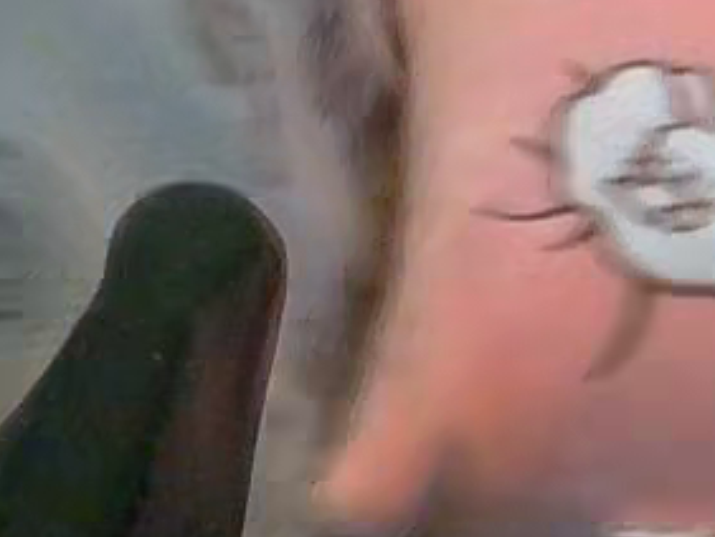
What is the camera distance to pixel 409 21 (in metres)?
0.407

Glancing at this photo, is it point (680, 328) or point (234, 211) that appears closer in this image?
point (234, 211)

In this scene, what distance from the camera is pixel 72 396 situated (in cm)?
7.2

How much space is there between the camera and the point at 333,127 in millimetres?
293

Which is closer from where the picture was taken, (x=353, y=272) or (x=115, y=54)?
(x=115, y=54)

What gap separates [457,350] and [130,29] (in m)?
0.106

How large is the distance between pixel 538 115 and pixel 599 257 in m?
0.055

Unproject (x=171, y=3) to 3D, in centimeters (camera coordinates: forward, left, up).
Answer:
(20.4, 3.7, 5.2)

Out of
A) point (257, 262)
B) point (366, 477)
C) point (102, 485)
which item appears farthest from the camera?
point (366, 477)

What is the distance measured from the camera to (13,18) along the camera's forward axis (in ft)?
0.503

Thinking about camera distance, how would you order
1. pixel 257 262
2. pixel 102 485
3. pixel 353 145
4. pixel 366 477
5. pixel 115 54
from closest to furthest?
pixel 102 485 < pixel 257 262 < pixel 115 54 < pixel 366 477 < pixel 353 145

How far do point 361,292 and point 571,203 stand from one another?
0.208 ft

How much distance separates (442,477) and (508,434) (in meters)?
0.017

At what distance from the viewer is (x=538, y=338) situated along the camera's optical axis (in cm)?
24.1

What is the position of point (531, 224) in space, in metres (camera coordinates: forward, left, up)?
(0.260, -0.044, 0.011)

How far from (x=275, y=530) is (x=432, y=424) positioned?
1.80 inches

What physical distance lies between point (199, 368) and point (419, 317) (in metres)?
0.179

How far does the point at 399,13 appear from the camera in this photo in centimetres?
42.0

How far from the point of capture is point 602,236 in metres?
0.253

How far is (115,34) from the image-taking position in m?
0.181

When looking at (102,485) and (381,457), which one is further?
(381,457)

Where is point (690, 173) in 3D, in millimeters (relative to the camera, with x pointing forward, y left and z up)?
(263, -86, 24)

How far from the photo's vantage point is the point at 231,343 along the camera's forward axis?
89 millimetres
